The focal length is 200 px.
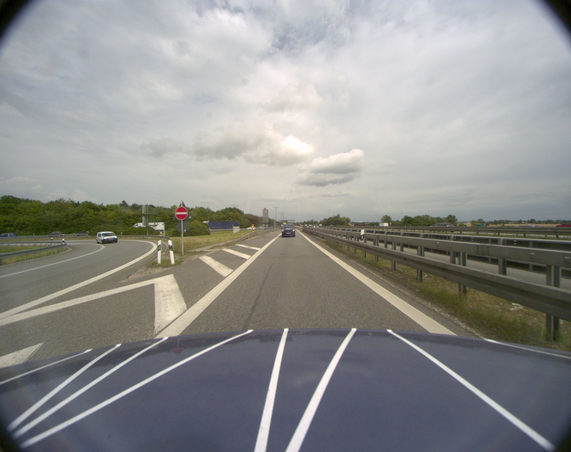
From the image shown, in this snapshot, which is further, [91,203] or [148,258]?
[91,203]

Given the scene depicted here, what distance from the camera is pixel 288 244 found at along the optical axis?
17.5m

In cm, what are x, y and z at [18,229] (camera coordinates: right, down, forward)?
(-8112, 47, 6071)

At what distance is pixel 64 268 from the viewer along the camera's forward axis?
10035mm

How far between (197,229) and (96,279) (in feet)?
125

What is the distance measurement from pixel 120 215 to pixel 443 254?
91.1 m

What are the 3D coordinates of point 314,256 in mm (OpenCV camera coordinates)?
(1470, 1485, 10631)

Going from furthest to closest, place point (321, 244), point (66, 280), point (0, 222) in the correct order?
point (0, 222) → point (321, 244) → point (66, 280)

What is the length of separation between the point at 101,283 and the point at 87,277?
1.82 m

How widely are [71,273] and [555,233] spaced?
2991cm

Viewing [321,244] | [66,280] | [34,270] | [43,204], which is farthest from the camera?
[43,204]

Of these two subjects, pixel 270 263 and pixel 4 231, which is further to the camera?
pixel 4 231

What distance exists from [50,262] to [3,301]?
1108cm

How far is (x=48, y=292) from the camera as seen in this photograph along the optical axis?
5.77 metres

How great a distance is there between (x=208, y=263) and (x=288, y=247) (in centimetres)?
646

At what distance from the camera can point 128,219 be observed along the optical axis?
234 feet

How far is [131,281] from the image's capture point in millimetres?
6618

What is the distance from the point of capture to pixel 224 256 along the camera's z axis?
1141 centimetres

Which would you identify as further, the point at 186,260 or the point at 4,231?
the point at 4,231

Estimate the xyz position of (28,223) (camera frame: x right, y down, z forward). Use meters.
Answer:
(-81.27, -1.47, 63.12)

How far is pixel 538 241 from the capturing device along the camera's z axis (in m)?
14.5

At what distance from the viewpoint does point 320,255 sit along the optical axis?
10.8 meters

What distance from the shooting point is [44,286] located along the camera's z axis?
6.52m
